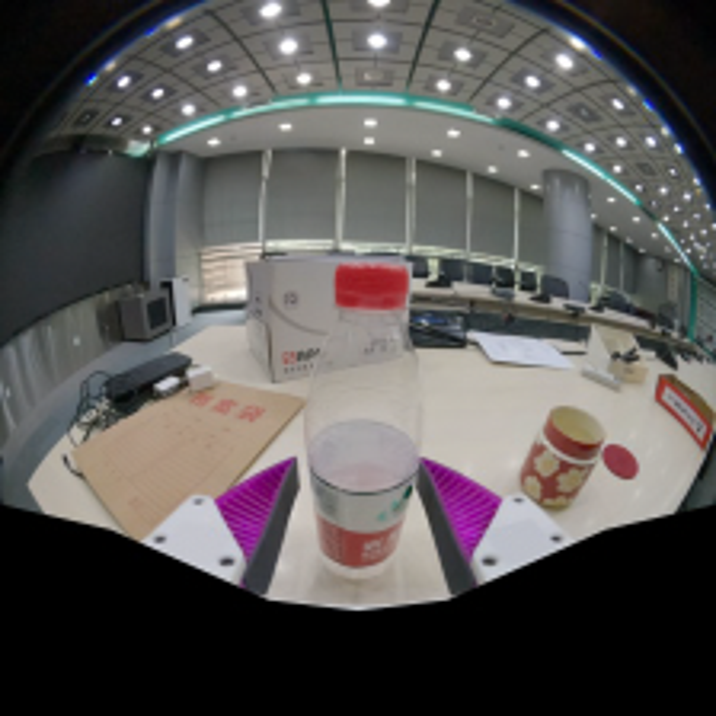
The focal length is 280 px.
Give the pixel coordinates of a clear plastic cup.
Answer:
(362, 481)

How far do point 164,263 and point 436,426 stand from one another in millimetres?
4641

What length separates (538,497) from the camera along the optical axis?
22.7cm

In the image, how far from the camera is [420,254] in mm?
5296

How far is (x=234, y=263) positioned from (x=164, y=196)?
6.622 feet

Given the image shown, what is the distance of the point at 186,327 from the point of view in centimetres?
348.4

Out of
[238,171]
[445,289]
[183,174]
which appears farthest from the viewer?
[238,171]

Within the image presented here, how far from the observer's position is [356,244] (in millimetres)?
5033

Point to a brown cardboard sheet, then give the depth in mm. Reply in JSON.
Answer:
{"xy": [186, 449], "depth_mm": 295}

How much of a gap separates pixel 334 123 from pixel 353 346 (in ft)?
14.692

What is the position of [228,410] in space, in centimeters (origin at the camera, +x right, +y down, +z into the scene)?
(-20.2, 8.3, 39.0)

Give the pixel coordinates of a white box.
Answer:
(337, 314)

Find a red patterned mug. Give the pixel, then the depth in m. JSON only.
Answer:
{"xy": [567, 455], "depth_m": 0.201}

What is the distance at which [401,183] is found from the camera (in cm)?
464.3

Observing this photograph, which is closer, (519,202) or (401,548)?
(401,548)

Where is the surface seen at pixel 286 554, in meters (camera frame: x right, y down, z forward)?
(-0.063, 0.170, 0.188)

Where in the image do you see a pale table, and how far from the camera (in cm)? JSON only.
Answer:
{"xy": [286, 573], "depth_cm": 16.9}

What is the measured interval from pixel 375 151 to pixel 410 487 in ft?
18.709

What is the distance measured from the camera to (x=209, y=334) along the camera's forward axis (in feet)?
2.554

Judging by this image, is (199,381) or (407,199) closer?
(199,381)

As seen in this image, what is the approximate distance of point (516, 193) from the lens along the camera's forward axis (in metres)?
4.896

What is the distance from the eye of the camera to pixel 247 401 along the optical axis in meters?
0.421
